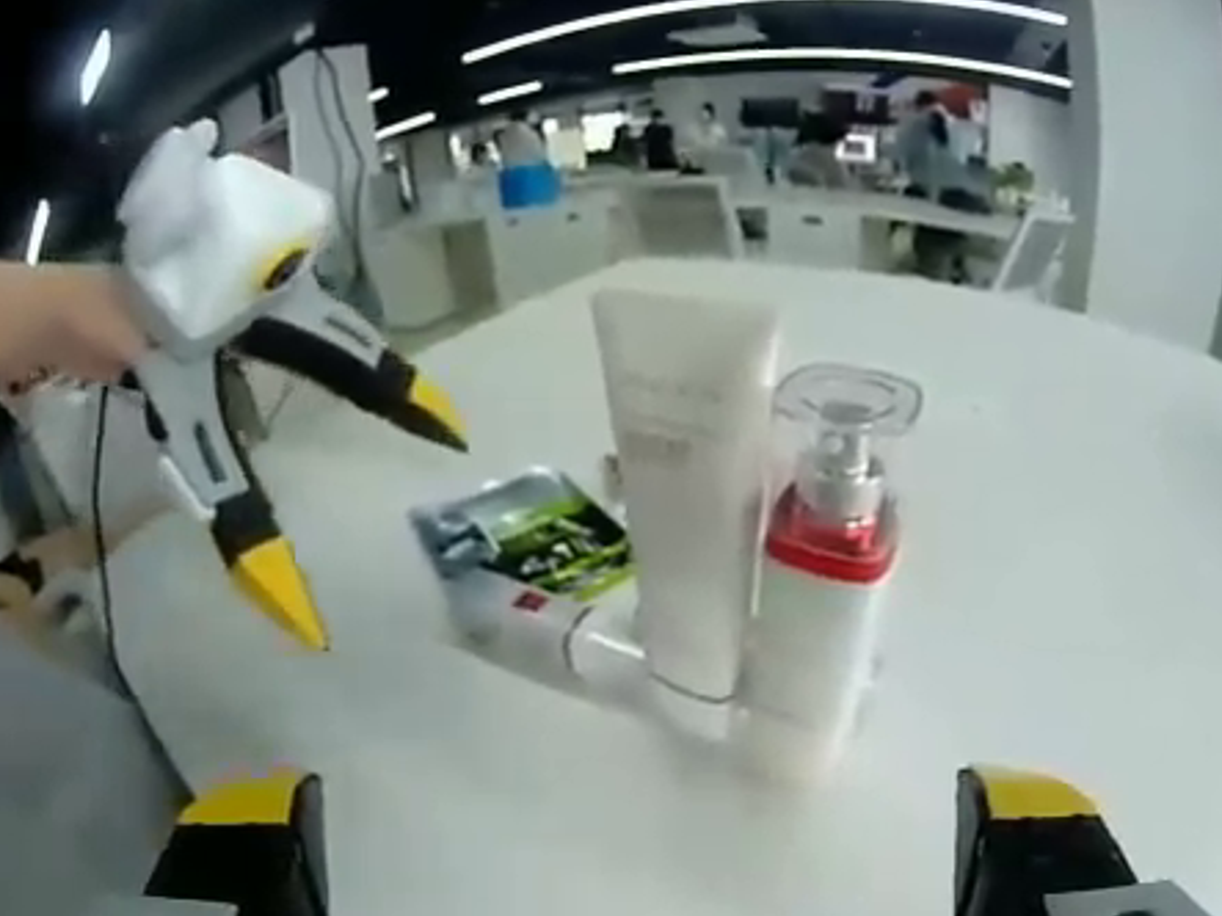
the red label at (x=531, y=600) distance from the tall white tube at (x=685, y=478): 14.5 centimetres
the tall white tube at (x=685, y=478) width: 4.6 centimetres
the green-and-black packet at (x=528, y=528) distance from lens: 39.1 centimetres
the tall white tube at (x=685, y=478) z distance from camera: 17.7 centimetres
